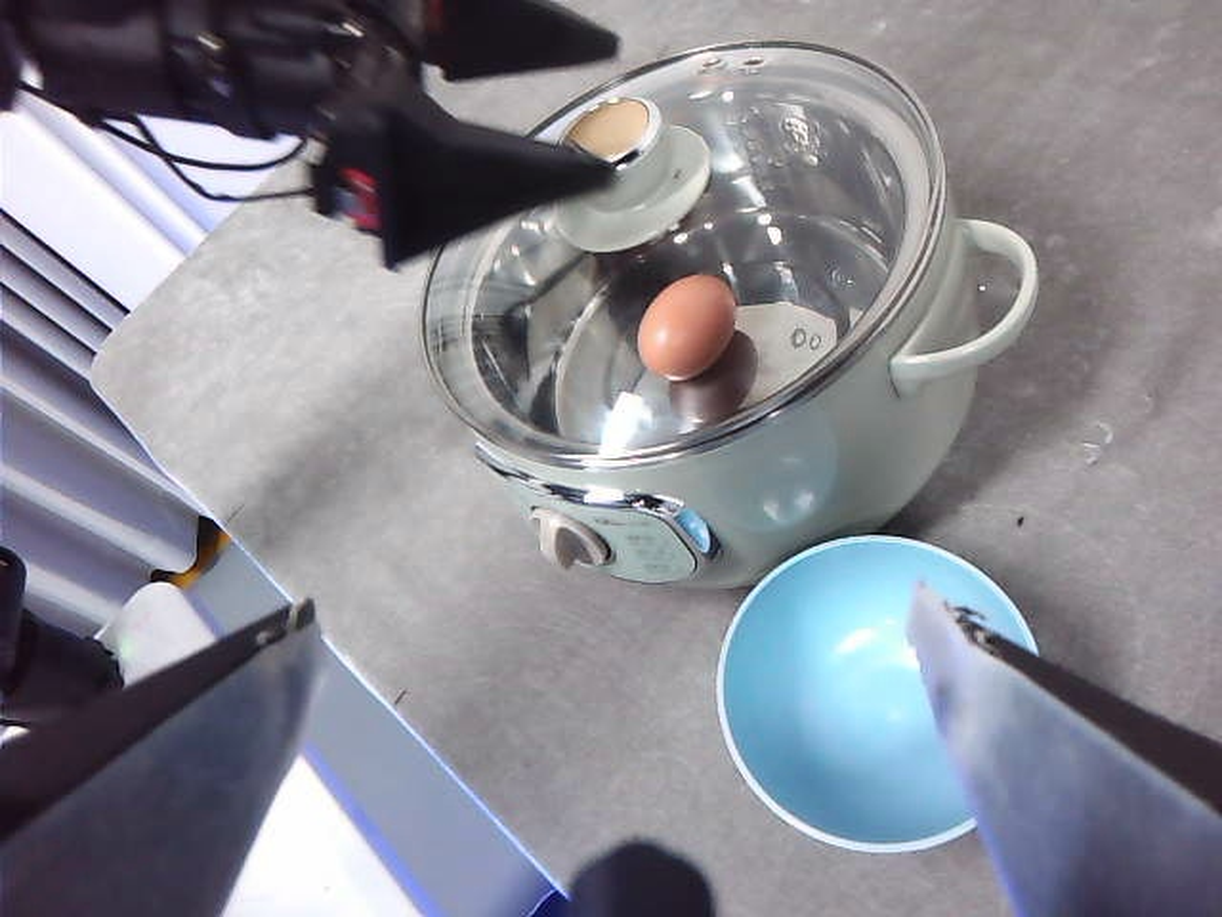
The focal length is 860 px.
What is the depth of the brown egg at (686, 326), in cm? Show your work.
True size ≈ 5.0 cm
Opposite edges: (686, 277), (686, 379)
Apparent size = 379 − 277 = 102 px
Distance = focal length × true size ÷ apparent size = 860 × 5.0 ÷ 102 = 42.2 cm
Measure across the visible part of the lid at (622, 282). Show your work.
True size ≈ 23.7 cm
Opposite edges: (435, 378), (930, 125)
Apparent size = √((930 − 435)² + (378 − 125)²) = 556 px
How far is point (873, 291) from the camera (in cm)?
41.7
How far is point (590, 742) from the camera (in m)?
0.42
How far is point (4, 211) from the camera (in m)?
1.28
